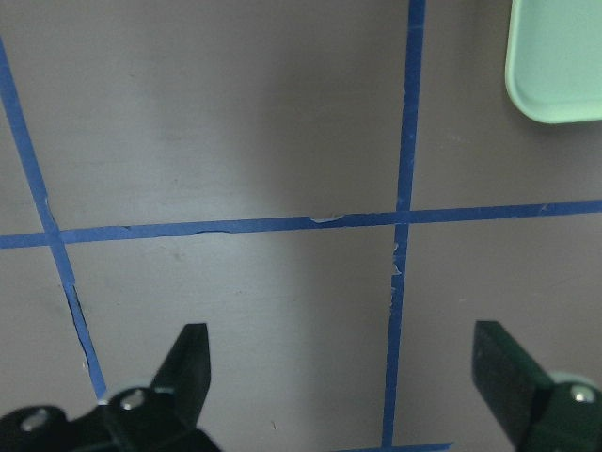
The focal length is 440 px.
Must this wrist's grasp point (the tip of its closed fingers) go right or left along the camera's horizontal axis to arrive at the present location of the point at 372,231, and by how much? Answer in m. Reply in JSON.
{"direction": "right", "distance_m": 0.033}

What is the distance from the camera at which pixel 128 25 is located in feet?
0.810

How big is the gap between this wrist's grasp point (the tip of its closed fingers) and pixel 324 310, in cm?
17.9

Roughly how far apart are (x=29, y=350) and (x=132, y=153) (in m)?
0.185

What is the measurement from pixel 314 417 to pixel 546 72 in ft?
1.042

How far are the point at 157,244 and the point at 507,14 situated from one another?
0.264 meters

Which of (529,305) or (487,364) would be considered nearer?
(487,364)

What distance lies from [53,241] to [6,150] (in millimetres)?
65

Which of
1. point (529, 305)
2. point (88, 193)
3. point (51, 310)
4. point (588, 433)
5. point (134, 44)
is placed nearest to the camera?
point (588, 433)

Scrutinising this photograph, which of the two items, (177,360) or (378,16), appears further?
(378,16)

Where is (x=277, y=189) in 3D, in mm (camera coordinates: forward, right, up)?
(293, -20, 23)

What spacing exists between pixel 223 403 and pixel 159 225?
0.552ft

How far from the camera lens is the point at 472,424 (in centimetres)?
40.0

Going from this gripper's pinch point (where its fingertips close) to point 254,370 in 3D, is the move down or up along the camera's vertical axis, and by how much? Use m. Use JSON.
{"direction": "down", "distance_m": 0.080}

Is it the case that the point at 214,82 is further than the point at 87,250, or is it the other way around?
the point at 87,250

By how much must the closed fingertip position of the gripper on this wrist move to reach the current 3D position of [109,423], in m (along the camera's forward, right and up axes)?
(-0.068, -0.053, -0.002)

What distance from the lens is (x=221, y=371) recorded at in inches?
13.98

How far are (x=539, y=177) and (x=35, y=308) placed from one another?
371mm

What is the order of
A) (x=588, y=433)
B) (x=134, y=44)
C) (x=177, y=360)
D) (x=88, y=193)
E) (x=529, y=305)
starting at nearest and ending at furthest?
(x=588, y=433) → (x=177, y=360) → (x=134, y=44) → (x=88, y=193) → (x=529, y=305)

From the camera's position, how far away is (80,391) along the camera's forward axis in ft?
1.171

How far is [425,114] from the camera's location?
0.278m

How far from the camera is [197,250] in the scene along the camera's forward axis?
0.308 meters

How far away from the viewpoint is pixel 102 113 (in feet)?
0.873

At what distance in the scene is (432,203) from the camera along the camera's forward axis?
0.997ft

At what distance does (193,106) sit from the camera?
0.878 ft

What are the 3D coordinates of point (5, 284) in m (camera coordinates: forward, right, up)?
(0.311, -0.216, -0.043)

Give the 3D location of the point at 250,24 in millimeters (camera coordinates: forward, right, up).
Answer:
(250, -33, 114)
